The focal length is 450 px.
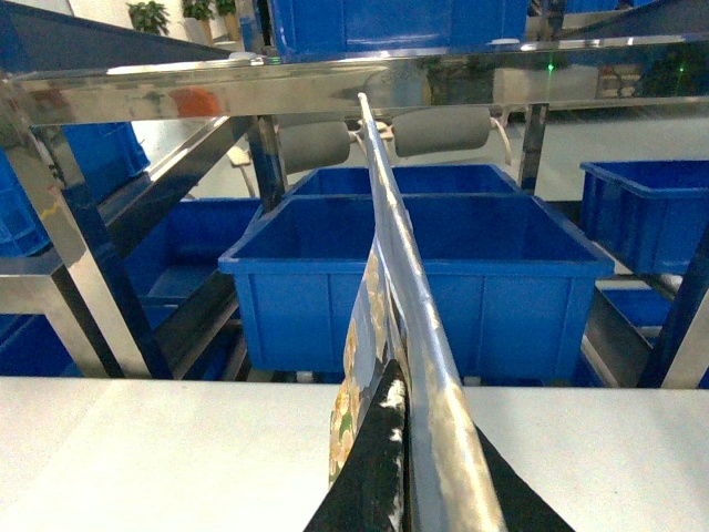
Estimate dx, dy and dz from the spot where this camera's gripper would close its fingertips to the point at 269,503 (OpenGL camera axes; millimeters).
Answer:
(-98, -194, -324)

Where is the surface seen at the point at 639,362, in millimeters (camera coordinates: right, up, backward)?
(357, -113, -575)

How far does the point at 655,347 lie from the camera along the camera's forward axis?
0.513 meters

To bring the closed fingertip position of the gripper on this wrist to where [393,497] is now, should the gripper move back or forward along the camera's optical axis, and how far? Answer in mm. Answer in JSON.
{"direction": "back", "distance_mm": 36}

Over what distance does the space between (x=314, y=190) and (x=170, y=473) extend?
772mm

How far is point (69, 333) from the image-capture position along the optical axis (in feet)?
1.814

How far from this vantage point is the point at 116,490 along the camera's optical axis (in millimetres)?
445

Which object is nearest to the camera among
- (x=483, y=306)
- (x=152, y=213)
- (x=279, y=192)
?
(x=483, y=306)

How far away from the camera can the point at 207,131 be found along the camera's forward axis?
0.891 meters

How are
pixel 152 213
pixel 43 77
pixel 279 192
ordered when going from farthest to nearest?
pixel 279 192 → pixel 152 213 → pixel 43 77

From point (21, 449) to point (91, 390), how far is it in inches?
3.44

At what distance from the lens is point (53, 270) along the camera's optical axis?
0.507 m

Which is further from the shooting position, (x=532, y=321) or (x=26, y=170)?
(x=532, y=321)

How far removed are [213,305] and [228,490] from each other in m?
0.448

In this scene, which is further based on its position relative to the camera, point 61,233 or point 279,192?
point 279,192

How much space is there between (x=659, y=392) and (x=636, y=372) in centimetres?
9.9

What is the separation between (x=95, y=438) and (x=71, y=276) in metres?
0.182

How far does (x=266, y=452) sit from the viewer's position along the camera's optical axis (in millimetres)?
470

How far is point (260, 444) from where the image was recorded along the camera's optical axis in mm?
478

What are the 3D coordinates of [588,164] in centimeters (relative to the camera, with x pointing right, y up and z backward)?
(55.1, 27.3, -109.1)

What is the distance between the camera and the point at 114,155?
2.326 feet

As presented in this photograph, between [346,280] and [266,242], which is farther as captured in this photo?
[266,242]

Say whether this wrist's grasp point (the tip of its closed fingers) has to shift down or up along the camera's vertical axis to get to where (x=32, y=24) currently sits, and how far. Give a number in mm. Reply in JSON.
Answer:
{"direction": "up", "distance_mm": 256}

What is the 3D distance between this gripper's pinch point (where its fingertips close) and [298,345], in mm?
520

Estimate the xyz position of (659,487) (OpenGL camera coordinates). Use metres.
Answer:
(0.275, -0.196, -0.413)

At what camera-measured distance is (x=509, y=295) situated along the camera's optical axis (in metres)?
0.540

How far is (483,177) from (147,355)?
2.797 ft
